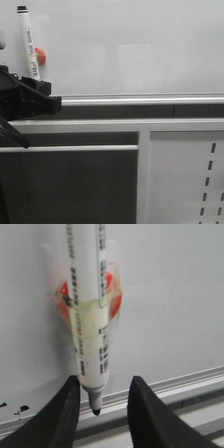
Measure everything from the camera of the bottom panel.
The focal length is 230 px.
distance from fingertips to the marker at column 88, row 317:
45 mm
